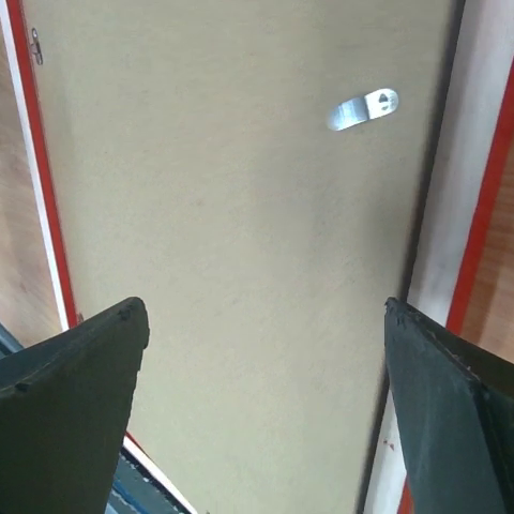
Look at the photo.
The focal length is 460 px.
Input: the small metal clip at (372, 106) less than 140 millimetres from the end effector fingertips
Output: Yes
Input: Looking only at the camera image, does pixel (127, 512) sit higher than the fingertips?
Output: No
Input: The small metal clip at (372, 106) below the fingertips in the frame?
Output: No
